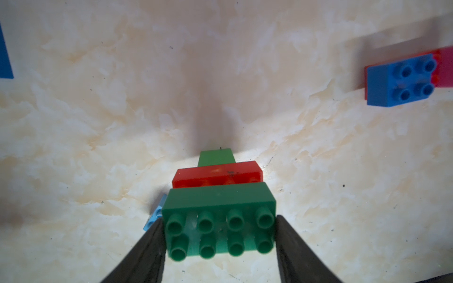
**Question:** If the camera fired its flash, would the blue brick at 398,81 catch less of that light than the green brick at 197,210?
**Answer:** yes

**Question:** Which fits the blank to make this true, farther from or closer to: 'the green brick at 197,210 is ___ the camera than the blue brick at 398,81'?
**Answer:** closer to

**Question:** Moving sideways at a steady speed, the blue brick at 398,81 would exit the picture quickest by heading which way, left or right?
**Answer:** right

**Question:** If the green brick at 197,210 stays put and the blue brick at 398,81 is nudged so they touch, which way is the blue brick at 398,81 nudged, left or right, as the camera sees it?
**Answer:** left

